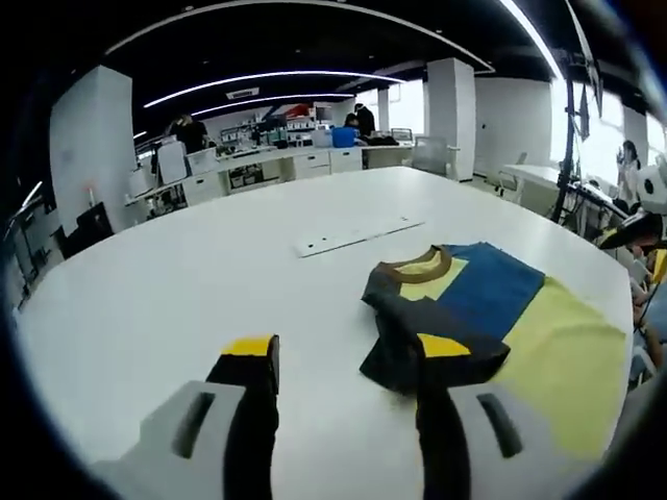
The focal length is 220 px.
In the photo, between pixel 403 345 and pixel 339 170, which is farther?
pixel 339 170

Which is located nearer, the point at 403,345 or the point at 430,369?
the point at 430,369

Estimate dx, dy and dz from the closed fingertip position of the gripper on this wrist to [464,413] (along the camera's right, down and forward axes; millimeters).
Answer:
(40, 1, -79)

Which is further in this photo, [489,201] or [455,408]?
[489,201]

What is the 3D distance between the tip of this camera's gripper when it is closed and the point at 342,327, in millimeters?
129

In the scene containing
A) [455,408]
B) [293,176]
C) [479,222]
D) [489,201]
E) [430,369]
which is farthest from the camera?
[293,176]

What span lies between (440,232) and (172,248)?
2.111 ft

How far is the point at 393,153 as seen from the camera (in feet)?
9.21

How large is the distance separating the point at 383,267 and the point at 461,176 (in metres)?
4.35

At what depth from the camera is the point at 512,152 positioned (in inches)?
124.11

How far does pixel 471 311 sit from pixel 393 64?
5.64 m

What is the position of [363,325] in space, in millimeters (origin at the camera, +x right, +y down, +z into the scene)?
(23, 93, 247)

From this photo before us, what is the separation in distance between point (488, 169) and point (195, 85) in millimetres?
6435

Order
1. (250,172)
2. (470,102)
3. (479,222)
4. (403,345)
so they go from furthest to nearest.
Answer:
(250,172) > (470,102) > (479,222) > (403,345)

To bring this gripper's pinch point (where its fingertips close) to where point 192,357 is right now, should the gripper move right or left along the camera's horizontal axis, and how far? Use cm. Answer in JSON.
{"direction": "left", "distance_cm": 18.1}

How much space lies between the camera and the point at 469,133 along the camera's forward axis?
11.151 ft

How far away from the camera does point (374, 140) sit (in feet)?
8.27

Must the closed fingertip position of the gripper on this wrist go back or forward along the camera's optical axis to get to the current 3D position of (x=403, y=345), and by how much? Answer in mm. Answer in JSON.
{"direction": "forward", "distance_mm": 63}

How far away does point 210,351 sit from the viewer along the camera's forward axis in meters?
0.21

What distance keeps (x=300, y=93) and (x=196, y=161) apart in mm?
5183

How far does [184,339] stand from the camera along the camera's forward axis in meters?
0.22

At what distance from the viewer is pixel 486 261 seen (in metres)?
0.32

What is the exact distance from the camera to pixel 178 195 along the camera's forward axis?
1868 mm

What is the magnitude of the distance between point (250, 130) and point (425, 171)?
4.91m

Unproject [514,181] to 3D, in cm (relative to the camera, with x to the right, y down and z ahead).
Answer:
(225.6, -85.1, 217.1)

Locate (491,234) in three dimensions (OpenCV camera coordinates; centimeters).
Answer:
(33.5, -2.6, 41.8)

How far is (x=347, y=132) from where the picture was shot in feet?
7.65
